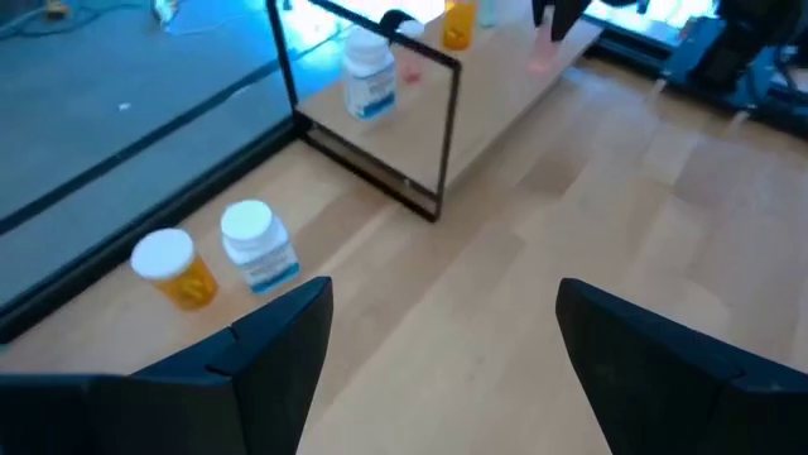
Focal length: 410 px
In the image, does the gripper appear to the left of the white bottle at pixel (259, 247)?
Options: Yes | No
No
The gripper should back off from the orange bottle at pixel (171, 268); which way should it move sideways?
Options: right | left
right
